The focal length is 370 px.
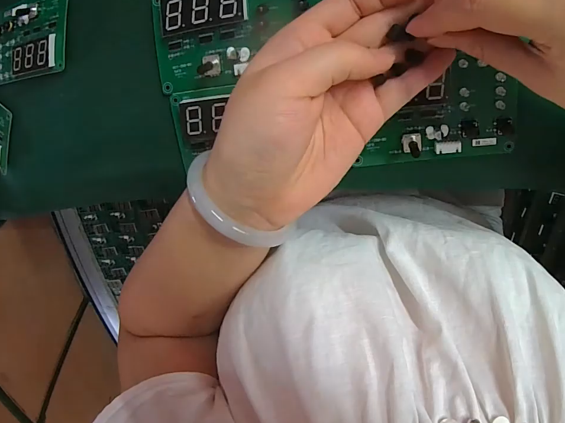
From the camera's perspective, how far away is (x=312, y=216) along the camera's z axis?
31.1 cm

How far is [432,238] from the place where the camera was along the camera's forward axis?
0.216 metres

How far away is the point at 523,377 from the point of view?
0.502ft

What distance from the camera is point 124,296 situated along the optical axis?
27.6 centimetres

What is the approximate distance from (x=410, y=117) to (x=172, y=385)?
22.5 cm

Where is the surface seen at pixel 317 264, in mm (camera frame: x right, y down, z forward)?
(20, 31, 210)

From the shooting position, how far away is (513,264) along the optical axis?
0.643 ft

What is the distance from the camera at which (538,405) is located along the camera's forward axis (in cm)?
14.5

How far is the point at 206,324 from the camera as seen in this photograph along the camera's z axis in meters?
0.257

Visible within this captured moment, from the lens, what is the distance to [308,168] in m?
0.175

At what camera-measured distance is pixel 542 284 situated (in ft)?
0.611

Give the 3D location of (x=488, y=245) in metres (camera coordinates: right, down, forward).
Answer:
(0.130, 0.021, 0.205)

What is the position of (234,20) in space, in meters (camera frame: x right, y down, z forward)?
(-0.037, -0.121, 0.212)
